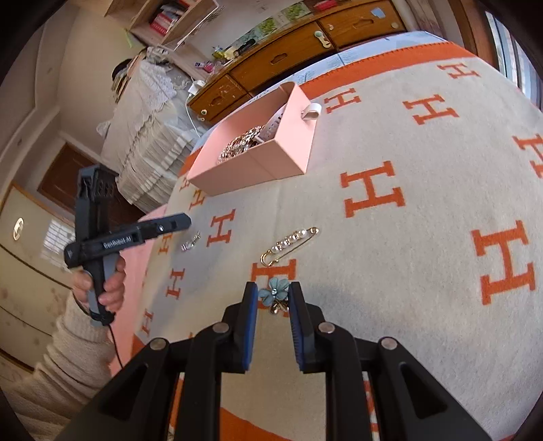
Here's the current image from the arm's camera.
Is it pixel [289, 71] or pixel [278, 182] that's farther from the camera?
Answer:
I'd go with pixel [289, 71].
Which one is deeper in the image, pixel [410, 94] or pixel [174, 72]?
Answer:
Pixel [174, 72] is the more distant one.
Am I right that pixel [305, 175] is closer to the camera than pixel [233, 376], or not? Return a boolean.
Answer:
false
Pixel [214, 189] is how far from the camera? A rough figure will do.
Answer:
It's about 11 inches away.
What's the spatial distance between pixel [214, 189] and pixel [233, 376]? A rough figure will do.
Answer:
I'd say 9 inches.
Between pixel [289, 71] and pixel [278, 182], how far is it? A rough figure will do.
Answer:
Looks like 35 inches.
